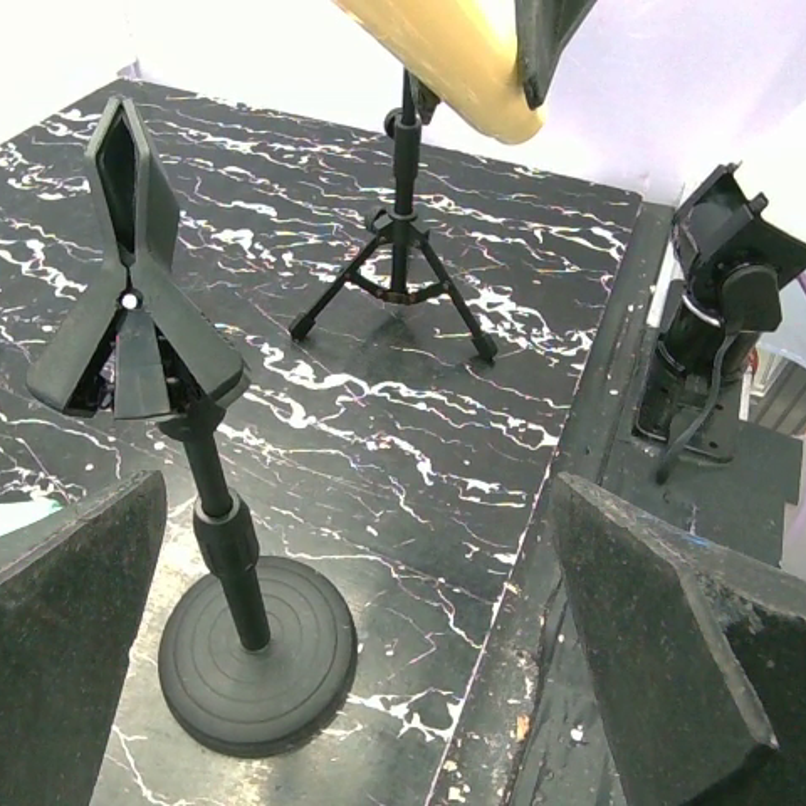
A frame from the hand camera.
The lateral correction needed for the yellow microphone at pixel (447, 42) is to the right.
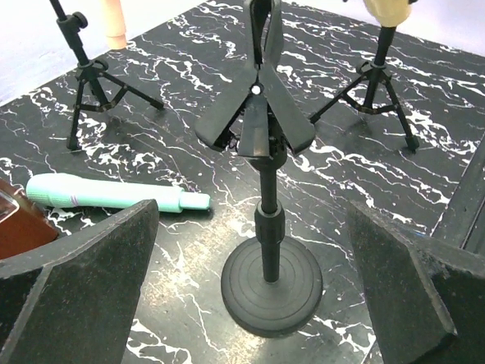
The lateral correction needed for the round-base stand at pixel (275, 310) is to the right.
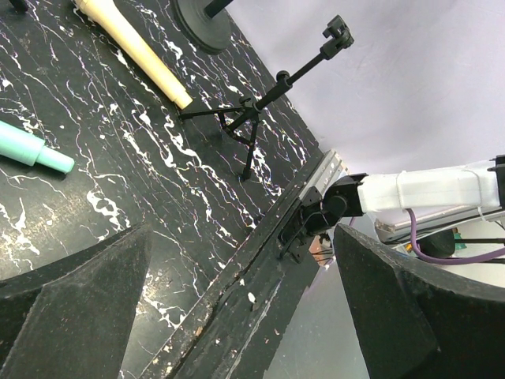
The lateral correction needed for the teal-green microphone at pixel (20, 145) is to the left.
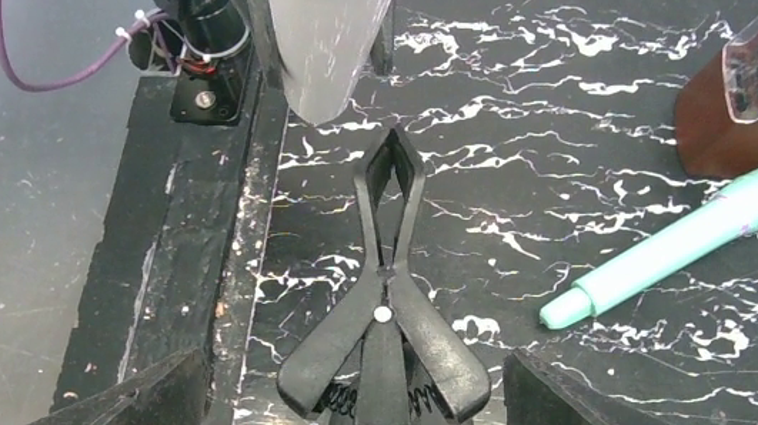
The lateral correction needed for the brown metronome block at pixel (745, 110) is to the right.
